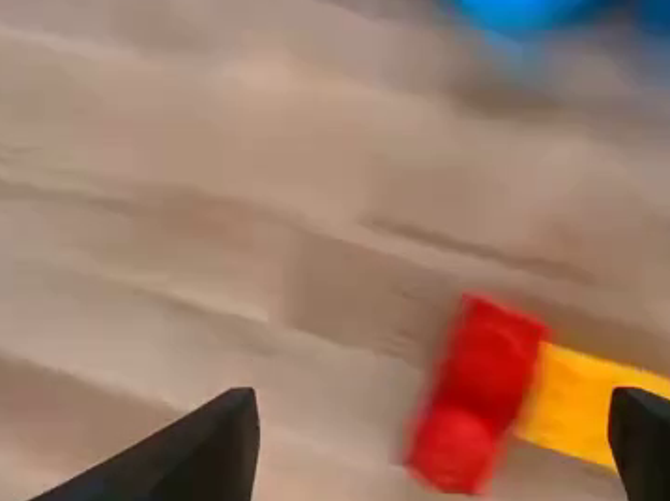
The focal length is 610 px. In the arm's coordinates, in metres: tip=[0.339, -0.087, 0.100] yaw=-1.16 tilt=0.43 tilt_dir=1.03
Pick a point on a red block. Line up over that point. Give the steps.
Red block: pixel (487, 371)
Going straight down, the gripper lands at: (489, 364)
Offset right in the picture ≈ 0.000 m
Offset up in the picture ≈ -0.002 m
Picture right, in the arm's axes = (cos(yaw), sin(yaw)) = (cos(-1.16), sin(-1.16)) = (0.399, -0.917)
Picture up, in the arm's axes = (-sin(yaw), cos(yaw)) = (0.917, 0.399)
Move = offset right × picture right + offset up × picture up = 0.000 × (0.399, -0.917) + (-0.002) × (0.917, 0.399) = (-0.002, -0.001) m
Target = tip + move = (0.339, -0.087) + (-0.002, -0.001) = (0.337, -0.088) m
Distance to move = √((-0.002)² + (-0.001)²) = 0.002 m
Lined up already (within 0.02 m)? 0.002 < 0.02, so yes
